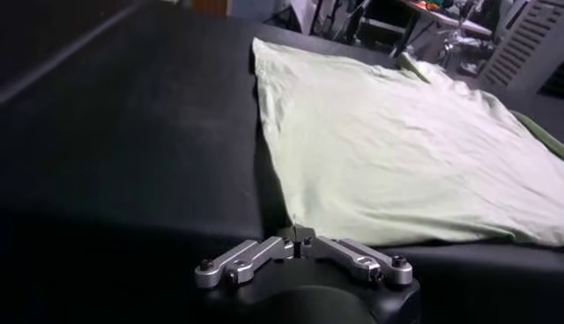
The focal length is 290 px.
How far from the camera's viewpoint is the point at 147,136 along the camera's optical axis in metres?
0.286

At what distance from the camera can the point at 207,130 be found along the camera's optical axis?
1.040 feet

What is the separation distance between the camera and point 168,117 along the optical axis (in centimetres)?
31.8

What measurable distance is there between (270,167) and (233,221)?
0.080 m

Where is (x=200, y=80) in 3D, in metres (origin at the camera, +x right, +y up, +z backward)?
(-0.114, 0.114, -0.401)

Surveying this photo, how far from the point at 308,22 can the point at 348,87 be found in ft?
10.036

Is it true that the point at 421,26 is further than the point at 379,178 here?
Yes

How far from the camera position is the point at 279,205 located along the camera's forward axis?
0.260m

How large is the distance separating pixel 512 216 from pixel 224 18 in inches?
24.15

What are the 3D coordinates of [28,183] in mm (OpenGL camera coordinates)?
(-189, -15, -213)

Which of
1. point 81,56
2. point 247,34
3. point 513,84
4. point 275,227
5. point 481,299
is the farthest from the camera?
point 513,84

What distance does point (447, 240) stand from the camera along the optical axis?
0.896ft

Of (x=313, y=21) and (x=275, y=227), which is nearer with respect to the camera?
(x=275, y=227)

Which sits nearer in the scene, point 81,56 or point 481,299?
point 481,299

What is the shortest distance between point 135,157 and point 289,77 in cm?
28.0

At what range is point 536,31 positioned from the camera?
1.271 meters

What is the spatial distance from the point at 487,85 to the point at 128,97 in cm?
83.9

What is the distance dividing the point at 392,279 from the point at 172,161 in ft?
0.679

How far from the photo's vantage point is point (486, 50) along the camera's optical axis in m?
1.558

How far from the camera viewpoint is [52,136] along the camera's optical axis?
0.830 ft

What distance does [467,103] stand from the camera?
592 millimetres

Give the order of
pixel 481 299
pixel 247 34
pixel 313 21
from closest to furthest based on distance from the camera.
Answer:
1. pixel 481 299
2. pixel 247 34
3. pixel 313 21

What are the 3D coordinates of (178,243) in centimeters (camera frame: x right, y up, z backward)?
(-7.8, -6.0, -21.6)
